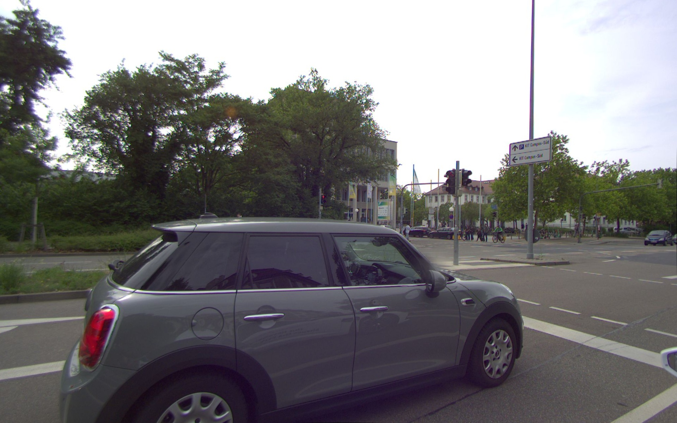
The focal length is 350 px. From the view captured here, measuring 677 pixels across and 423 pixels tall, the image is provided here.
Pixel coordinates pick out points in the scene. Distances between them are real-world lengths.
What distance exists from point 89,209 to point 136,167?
429 cm

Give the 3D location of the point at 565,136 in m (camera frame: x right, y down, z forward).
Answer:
(26.84, -8.87, 41.61)

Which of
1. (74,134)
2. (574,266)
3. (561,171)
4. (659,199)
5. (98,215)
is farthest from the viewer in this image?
(659,199)

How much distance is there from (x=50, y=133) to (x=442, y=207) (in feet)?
213

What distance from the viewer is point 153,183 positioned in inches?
959

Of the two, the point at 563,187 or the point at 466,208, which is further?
the point at 466,208

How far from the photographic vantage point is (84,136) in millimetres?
22744

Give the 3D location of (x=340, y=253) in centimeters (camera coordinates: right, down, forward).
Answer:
(-1, 40, 366)

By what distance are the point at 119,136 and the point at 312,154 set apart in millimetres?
15777

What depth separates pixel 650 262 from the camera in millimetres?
13381

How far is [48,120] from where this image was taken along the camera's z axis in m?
14.6

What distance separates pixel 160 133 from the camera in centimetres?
2342

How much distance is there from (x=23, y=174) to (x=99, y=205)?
736cm

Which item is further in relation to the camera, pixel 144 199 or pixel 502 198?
pixel 502 198

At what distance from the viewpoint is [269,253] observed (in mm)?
3353

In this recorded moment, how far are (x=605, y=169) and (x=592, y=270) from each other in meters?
65.0

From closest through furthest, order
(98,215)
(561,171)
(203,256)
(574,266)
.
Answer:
1. (203,256)
2. (574,266)
3. (98,215)
4. (561,171)

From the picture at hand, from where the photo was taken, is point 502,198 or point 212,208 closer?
point 212,208

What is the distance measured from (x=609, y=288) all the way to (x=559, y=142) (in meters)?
40.8

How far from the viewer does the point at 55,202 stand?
19998mm

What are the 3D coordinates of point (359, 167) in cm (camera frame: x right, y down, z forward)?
(193, -465, 3589)

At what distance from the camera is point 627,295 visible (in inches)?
274

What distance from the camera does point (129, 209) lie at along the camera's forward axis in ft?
70.4
